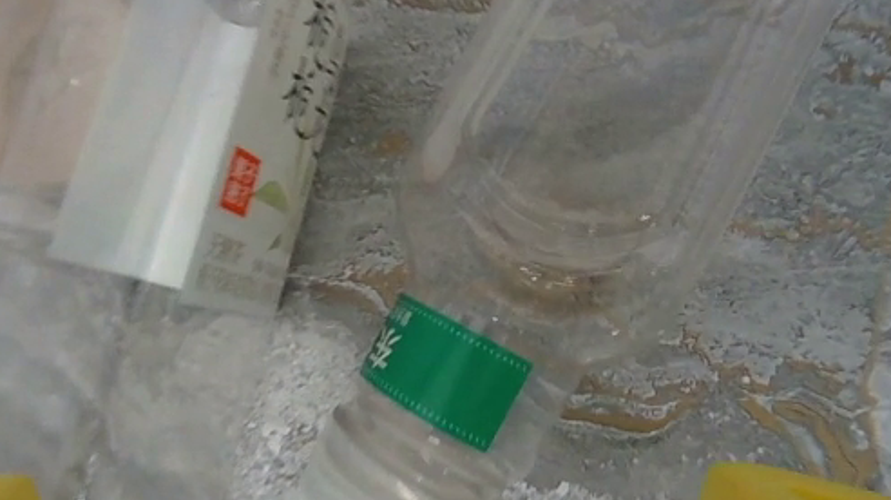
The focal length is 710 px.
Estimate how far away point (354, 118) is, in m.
0.20
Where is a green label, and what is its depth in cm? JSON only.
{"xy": [435, 366], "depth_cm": 13.0}
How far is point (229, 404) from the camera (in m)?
0.19
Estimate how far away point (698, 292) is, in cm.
16.5
